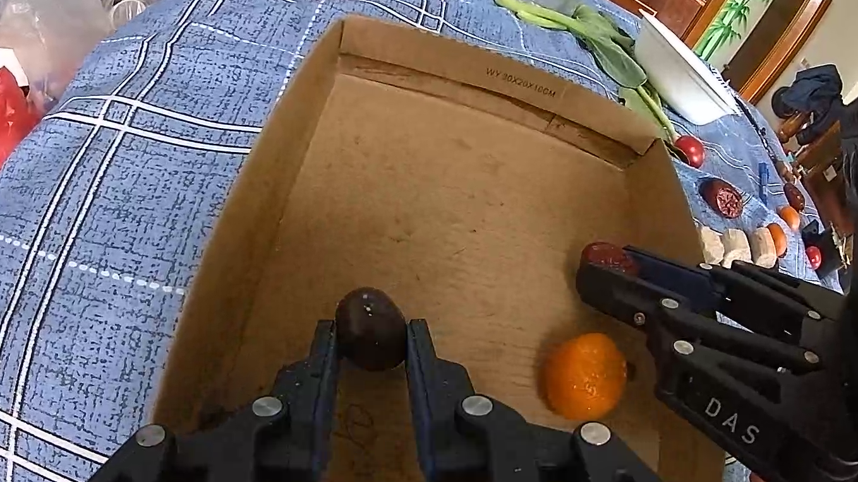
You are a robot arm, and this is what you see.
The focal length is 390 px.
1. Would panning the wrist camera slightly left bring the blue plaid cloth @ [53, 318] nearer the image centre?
Yes.
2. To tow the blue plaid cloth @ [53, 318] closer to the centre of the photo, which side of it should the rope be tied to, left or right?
Right.
